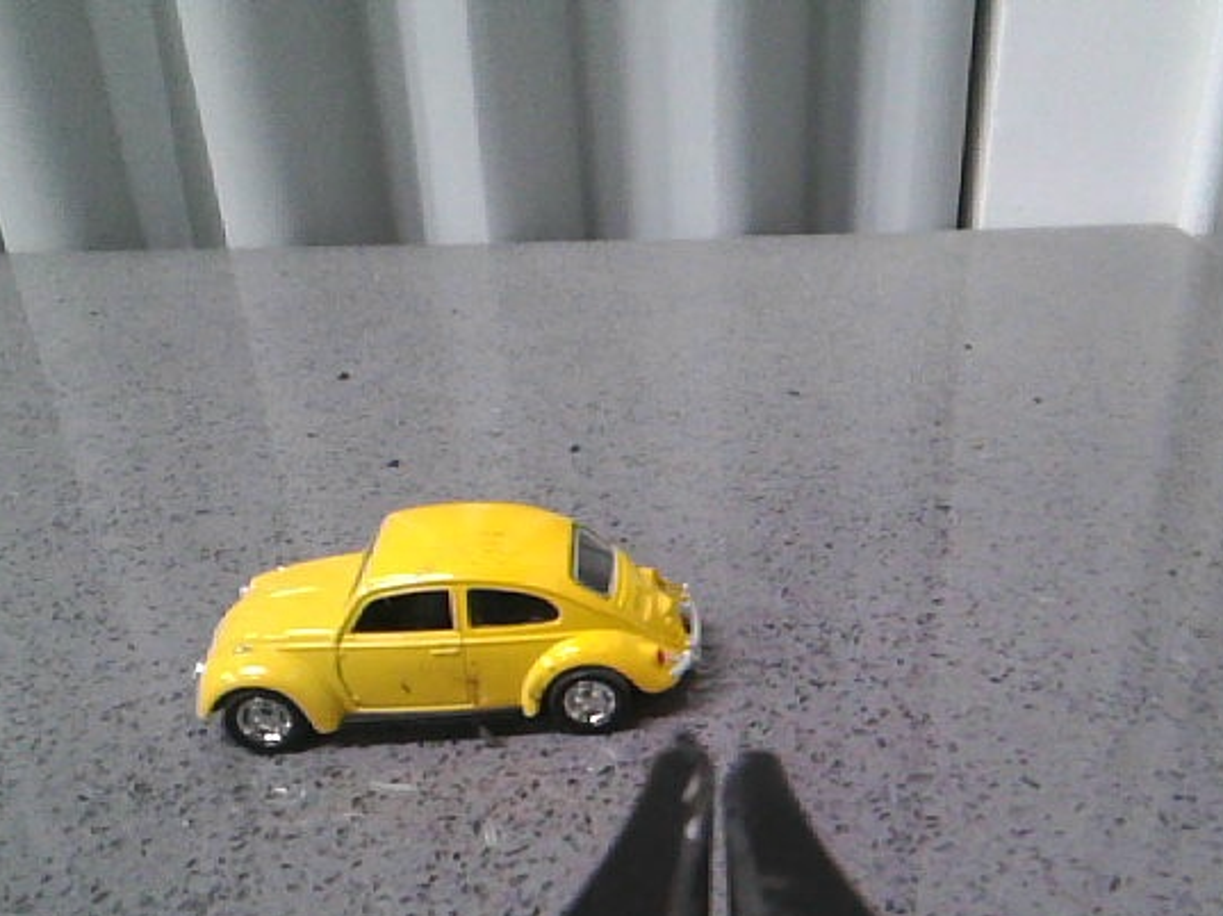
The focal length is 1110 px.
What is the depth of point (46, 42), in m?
0.596
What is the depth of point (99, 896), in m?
0.207
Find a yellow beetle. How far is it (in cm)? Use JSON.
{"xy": [483, 604], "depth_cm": 23.4}
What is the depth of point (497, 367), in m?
0.454
